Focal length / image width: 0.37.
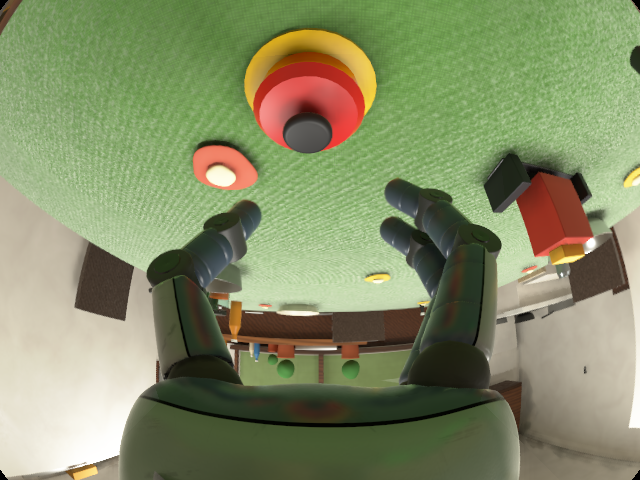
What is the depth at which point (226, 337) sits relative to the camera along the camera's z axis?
2.132 meters

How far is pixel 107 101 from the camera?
0.510ft

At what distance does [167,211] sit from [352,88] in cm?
39.5

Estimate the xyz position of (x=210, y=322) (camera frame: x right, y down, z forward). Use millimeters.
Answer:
(-33, 25, 63)

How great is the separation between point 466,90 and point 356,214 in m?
0.270

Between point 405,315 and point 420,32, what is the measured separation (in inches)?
126.31

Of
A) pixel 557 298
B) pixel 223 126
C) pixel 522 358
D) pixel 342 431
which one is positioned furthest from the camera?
pixel 522 358

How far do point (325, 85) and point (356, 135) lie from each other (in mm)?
112

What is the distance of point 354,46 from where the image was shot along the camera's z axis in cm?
14.2

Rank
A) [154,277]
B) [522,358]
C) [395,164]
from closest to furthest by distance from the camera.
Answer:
[154,277] < [395,164] < [522,358]

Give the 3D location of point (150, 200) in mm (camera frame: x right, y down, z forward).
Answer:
(-302, -70, 345)

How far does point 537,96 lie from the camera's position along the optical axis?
0.148 m

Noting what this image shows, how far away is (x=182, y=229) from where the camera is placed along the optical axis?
1.485ft

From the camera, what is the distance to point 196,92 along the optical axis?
0.179 meters

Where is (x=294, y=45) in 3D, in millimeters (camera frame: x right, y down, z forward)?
(-20, -150, 139)

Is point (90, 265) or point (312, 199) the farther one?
point (90, 265)

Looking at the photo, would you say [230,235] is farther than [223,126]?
No

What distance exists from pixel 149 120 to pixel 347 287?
86.3cm

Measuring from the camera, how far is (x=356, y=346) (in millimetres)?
2137

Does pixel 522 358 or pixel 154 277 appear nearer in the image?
pixel 154 277

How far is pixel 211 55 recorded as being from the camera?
14.6 cm

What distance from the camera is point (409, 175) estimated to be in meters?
0.304
